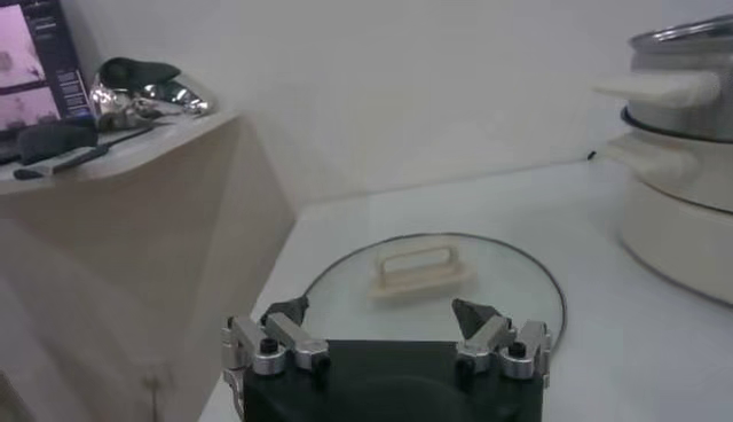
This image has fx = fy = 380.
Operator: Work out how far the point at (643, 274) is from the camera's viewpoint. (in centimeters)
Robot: 38.7
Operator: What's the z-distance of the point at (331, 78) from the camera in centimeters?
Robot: 64.2
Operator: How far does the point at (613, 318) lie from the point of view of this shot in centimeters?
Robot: 34.4
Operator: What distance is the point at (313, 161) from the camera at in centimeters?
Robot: 70.6
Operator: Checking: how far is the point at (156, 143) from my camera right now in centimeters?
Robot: 42.8
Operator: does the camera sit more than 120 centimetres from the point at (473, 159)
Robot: no
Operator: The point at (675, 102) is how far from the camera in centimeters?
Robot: 28.4
